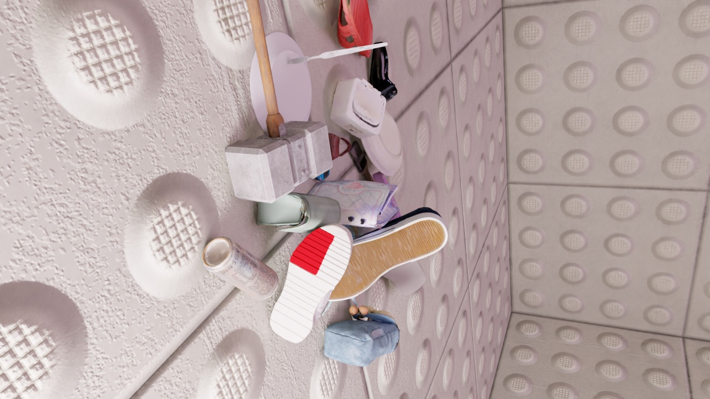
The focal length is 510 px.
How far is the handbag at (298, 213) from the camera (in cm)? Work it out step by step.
Endpoints: (256, 212), (341, 212)
Actual span ~ 14.2 cm
Apparent span = 341 - 256 = 85 px
Distance from the camera = focal length * actual span / apparent span = 510 * 14.2 / 85 = 85.2 cm
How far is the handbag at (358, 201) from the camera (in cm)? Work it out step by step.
Endpoints: (308, 193), (395, 203)
Actual span ~ 16.7 cm
Apparent span = sqrt((395 - 308)**2 + (203 - 193)**2) = 88 px
Distance from the camera = focal length * actual span / apparent span = 510 * 16.7 / 88 = 96.8 cm
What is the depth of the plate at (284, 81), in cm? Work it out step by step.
Endpoints: (266, 35), (266, 130)
Actual span ~ 16.5 cm
Apparent span = 130 - 35 = 95 px
Distance from the camera = focal length * actual span / apparent span = 510 * 16.5 / 95 = 88.6 cm
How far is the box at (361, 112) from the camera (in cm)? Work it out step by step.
Endpoints: (358, 78), (358, 138)
Actual span ~ 12.4 cm
Apparent span = 138 - 78 = 60 px
Distance from the camera = focal length * actual span / apparent span = 510 * 12.4 / 60 = 105.4 cm
